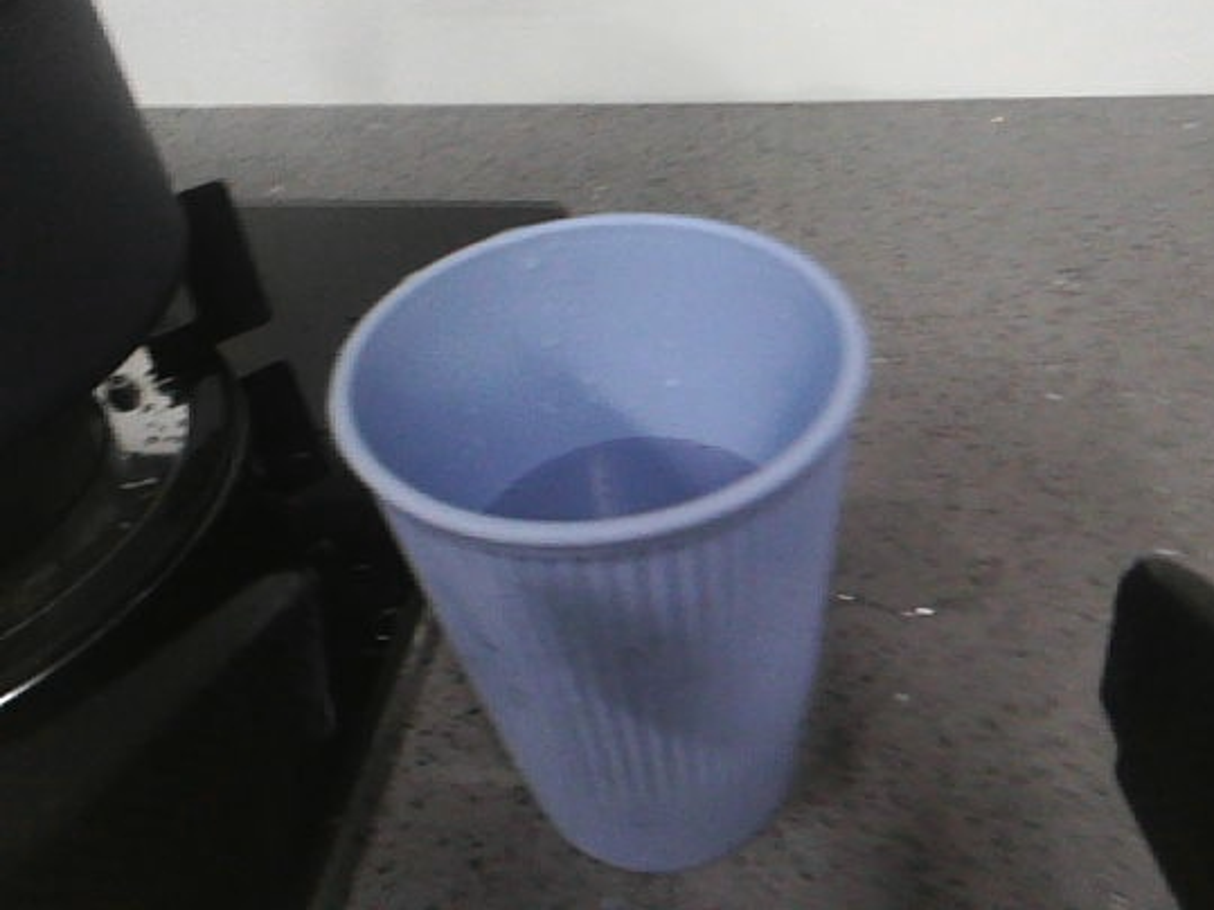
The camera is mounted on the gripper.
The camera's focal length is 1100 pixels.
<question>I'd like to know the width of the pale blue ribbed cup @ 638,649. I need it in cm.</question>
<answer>It measures about 7.4cm.</answer>
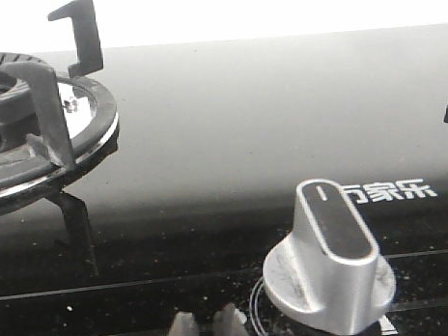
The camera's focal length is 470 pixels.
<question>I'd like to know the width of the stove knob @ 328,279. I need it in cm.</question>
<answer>It measures about 3.9cm.</answer>
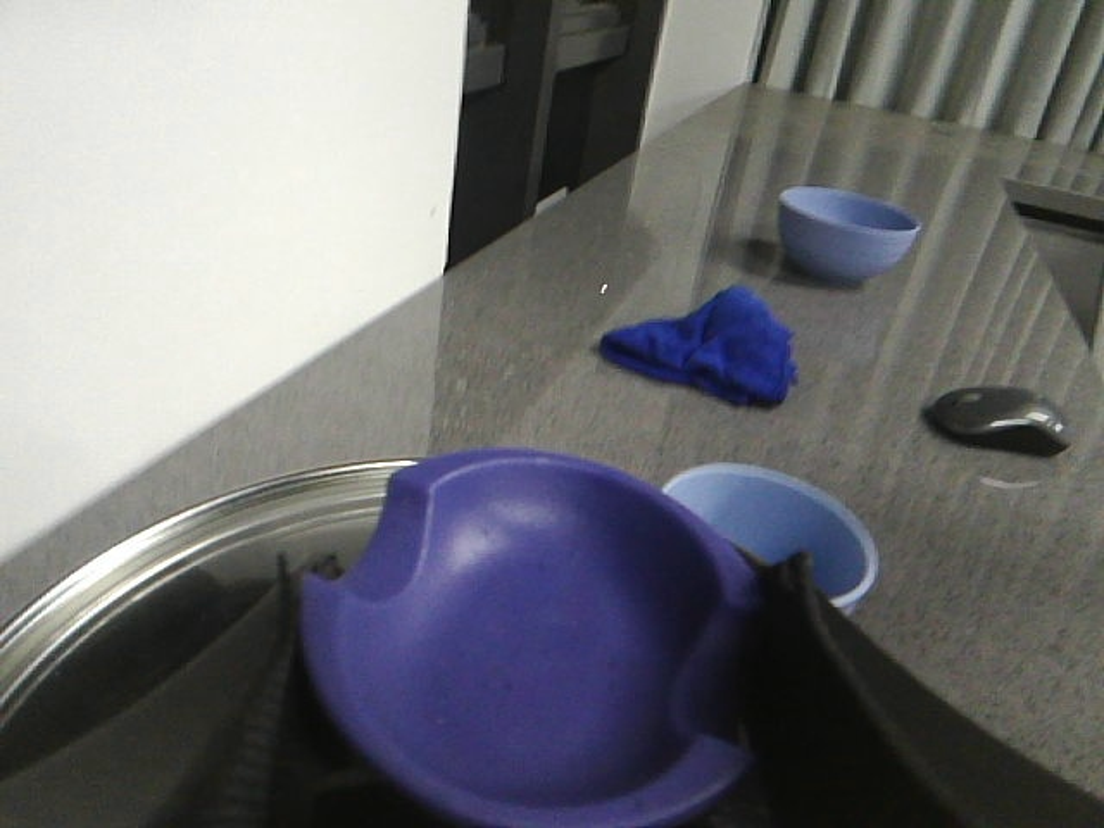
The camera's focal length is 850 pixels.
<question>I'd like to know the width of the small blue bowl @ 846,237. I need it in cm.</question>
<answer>It measures about 13.3cm.</answer>
